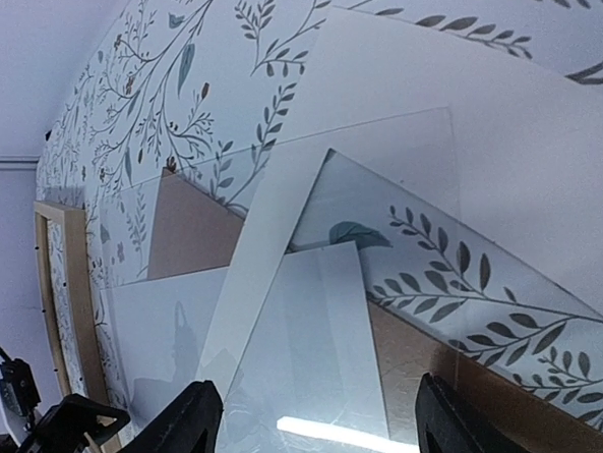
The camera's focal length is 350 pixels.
How far from the camera would you say the spot at [314, 329] is (cm)? Number only.
12.7
Estimate, in the real 3D scene, the distance from the spot at [314, 329] to the spot at [15, 288]. (Unit: cm) Number only.
86.3
Say the depth of the spot at [565, 147]. (Unit: cm) Number only.
7.0
